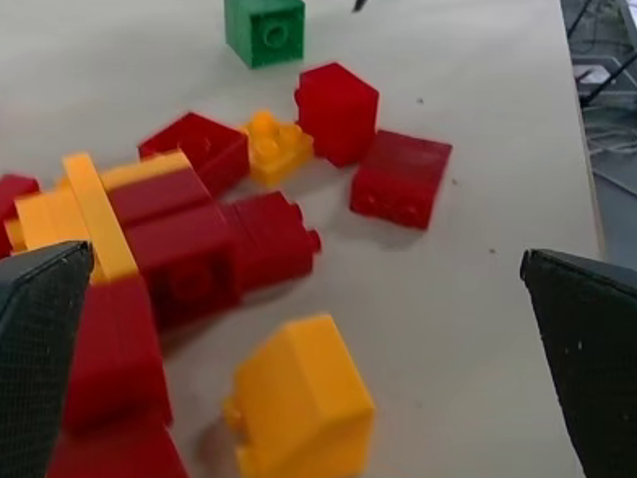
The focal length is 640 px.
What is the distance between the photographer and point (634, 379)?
0.077 m

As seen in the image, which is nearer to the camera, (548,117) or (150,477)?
(150,477)

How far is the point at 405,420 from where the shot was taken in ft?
0.599

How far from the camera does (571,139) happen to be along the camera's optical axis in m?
0.299

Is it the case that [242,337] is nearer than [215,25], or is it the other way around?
[242,337]

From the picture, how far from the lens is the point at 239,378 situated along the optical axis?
175mm

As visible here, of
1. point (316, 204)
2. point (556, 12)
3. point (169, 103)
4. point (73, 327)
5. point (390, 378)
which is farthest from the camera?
point (556, 12)

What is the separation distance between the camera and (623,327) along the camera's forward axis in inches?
3.15

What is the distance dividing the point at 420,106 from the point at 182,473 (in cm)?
22.2

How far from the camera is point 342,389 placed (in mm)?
157

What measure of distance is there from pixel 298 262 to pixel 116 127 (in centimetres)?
13.6

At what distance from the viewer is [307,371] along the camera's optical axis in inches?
6.30

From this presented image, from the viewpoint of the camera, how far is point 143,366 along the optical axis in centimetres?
15.8

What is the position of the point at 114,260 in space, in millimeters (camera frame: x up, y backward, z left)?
(-6, -186, 60)

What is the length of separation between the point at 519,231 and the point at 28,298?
206mm

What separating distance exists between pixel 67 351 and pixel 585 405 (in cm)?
7.1

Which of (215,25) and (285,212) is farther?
(215,25)

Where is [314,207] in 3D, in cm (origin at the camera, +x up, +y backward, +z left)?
(1.3, -25.4, 0.2)

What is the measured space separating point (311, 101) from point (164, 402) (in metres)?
0.142

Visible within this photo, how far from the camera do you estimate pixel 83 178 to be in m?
0.216

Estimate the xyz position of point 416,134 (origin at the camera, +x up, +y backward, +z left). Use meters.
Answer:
(0.048, -0.299, -0.045)

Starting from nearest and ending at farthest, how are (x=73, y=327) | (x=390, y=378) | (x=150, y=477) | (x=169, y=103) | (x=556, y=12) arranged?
1. (x=73, y=327)
2. (x=150, y=477)
3. (x=390, y=378)
4. (x=169, y=103)
5. (x=556, y=12)

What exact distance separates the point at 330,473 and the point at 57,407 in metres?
0.097
